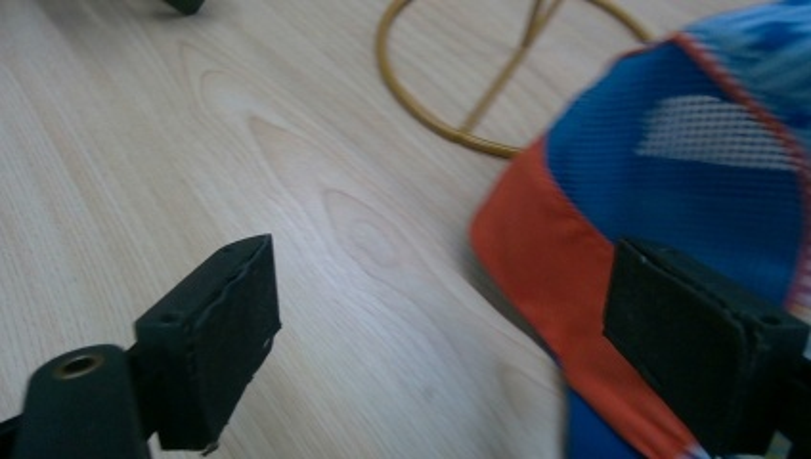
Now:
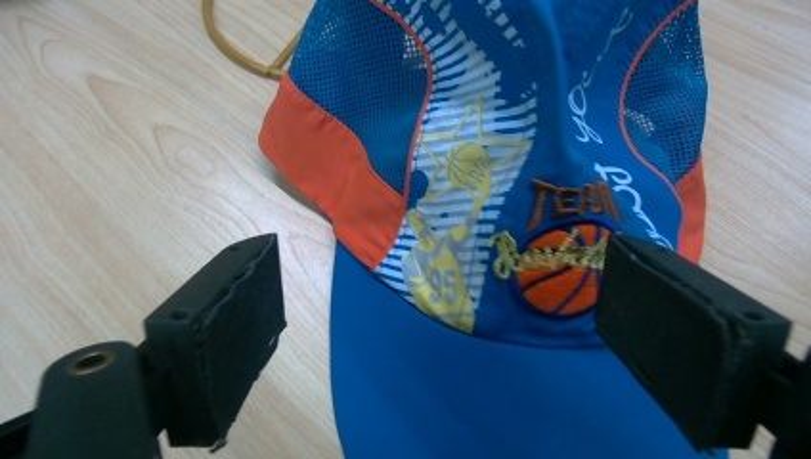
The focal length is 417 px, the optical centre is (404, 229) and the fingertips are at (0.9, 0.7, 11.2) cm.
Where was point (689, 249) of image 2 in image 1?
out of view
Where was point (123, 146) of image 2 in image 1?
[288, 211]
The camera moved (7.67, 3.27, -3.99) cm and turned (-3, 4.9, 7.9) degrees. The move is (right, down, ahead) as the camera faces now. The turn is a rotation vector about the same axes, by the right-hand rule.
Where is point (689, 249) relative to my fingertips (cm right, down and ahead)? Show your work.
Same point in image 1: out of view, so can't triangulate
Depth by eye ≈ 18.0 cm
Right of the camera = (x - centre x) · depth / focal length = (689 - 404) · 18.0 / 417 = 12.3 cm
Down from the camera = (y - centre y) · depth / focal length = (249 - 229) · 18.0 / 417 = 0.9 cm
From the fingertips = (right, down, depth) - fingertips = (12.3, 0.9, 18.0) - (0.9, 0.7, 11.2) = (11.4, 0.2, 6.8) cm
Would the fingertips close on that exact spot? no
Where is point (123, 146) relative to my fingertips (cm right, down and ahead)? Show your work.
Same point in image 1: (288, 211)
Lens distortion: small
Without the rotation = (288, 211) rotated by (3, -4.9, -7.9) degrees = (245, 207)
Parallax in x = 245 - 123 = 122 px
Pixels from centre = 245 - 404 = -159 px
Depth = (focal length · move right - pixels from centre · move ahead) / parallax = (417 · 7.67 - (-159) · (-3.99)) / 122 = (3198.39 - 634.41) / 122 = 2563.98 / 122 = 21.0 cm
Right of the camera ≈ -14.3 cm
Down from the camera ≈ -4.2 cm
From the fingertips = (right, down, depth) - fingertips = (-14.3, -4.2, 21.0) - (0.9, 0.7, 11.2) = (-15.2, -4.9, 9.8) cm
Would the fingertips close on that exact spot? no
